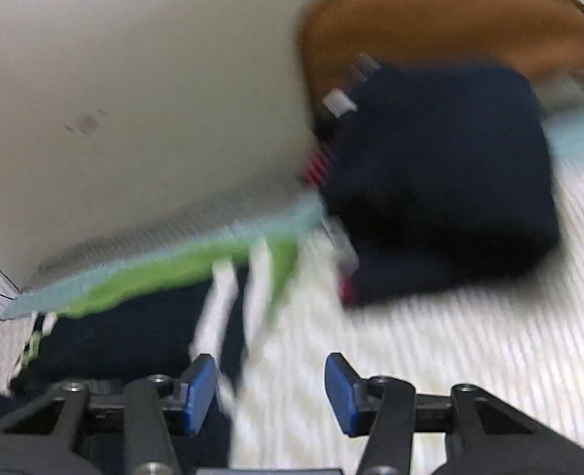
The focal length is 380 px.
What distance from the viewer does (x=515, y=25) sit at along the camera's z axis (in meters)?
0.350

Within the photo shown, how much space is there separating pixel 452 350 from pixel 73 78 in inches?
24.19

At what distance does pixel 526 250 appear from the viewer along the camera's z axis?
0.208m

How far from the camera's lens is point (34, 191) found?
642mm

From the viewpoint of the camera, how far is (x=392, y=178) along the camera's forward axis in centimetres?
27.2

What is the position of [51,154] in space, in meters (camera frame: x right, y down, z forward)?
(-0.426, -0.159, 0.590)

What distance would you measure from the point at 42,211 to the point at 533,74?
86.3 cm

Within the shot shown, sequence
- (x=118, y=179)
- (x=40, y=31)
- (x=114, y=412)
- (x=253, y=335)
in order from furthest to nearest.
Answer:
(x=118, y=179)
(x=40, y=31)
(x=253, y=335)
(x=114, y=412)

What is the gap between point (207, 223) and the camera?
51.7 cm

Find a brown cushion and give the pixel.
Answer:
[447,20]

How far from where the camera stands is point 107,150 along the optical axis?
0.577 m

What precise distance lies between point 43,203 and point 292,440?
69.0cm

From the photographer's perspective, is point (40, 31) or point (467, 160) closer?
point (467, 160)

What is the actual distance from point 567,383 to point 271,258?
0.279 meters

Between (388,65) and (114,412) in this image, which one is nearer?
(114,412)

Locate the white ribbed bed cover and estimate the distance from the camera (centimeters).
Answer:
(509, 352), 20.2 centimeters

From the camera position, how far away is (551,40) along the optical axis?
0.348 meters

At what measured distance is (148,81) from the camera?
1.651 feet

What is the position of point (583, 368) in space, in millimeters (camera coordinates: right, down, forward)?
(174, 71, 171)
